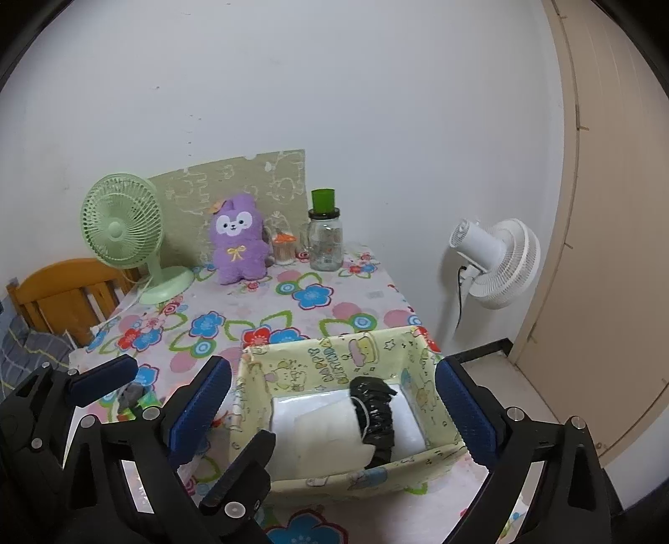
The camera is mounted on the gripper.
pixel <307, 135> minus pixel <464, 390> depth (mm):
496
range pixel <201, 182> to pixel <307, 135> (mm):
307
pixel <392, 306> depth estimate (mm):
487
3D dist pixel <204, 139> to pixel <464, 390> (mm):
722
